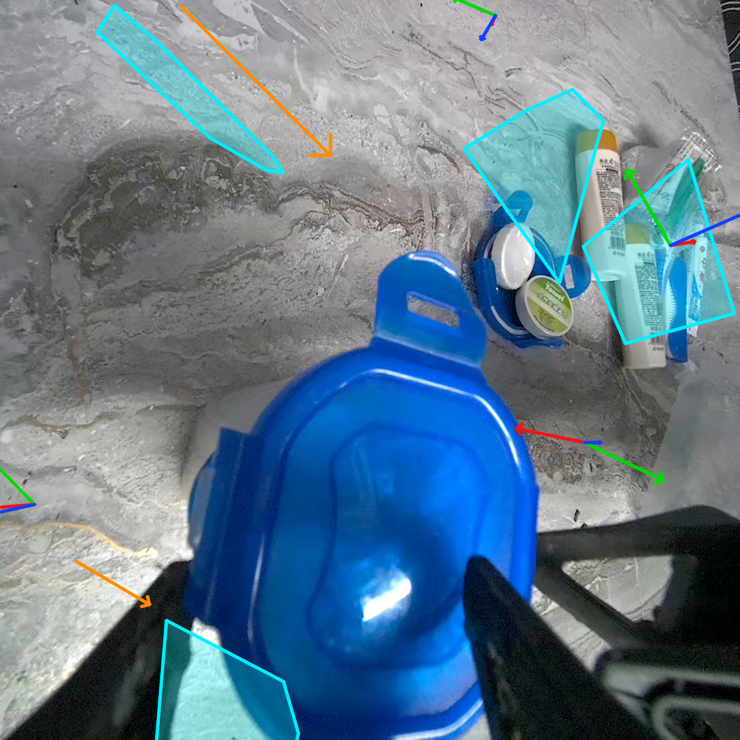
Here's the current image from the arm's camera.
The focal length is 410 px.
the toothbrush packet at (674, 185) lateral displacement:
right 30.3 cm
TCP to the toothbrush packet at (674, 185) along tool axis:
32.0 cm
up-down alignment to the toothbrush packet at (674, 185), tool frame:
up 4.5 cm
